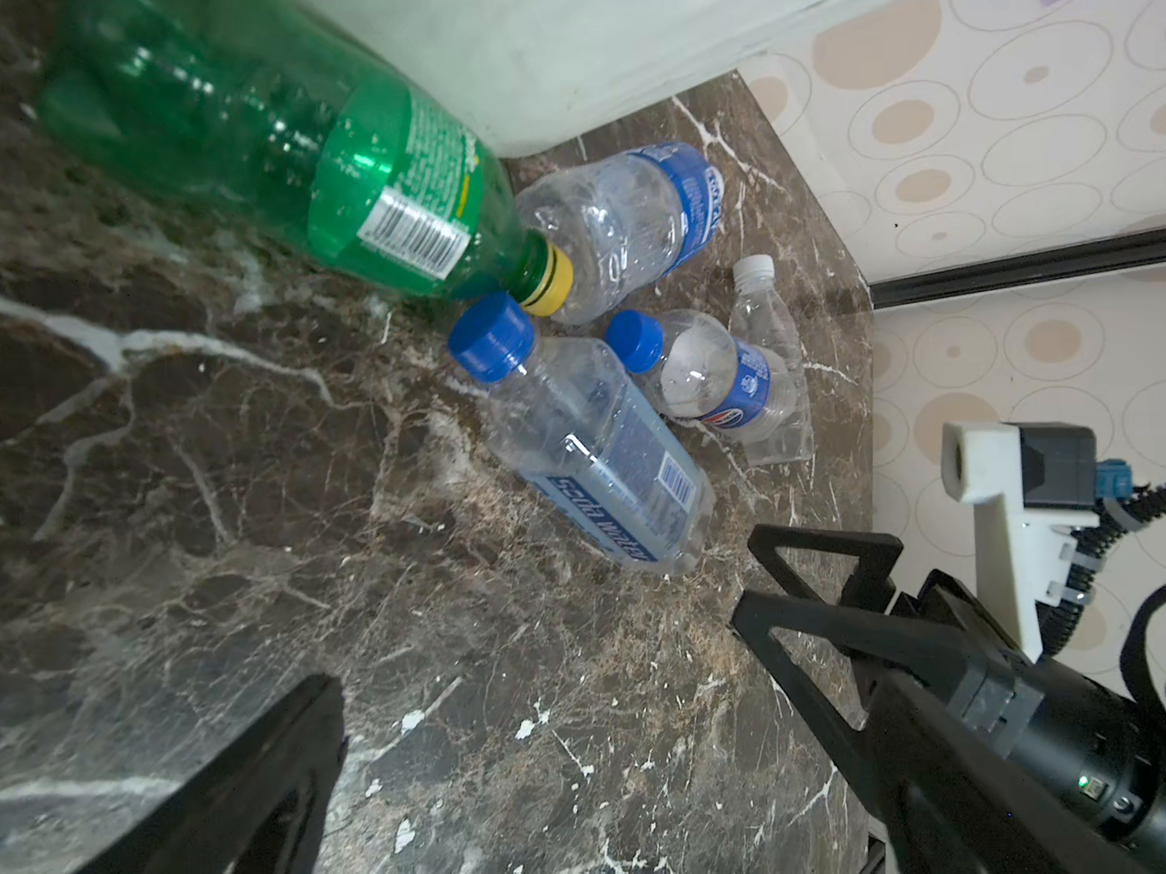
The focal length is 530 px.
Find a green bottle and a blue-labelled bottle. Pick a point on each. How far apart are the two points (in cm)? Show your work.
Green bottle: pixel (205, 90), depth ≈ 12.2 cm
Blue-labelled bottle: pixel (575, 429), depth ≈ 21.3 cm
Gap in the image plane ≈ 11.3 cm
Depth gap = 21.3 - 12.2 = 9.1 cm
Straight-line distance = sqrt(gap in the image plane^2 + depth gap^2) = sqrt(11.3^2 + 9.1^2) = 14.5 cm
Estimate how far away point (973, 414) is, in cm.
73.7
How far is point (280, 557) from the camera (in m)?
0.176
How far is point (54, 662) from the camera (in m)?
0.135
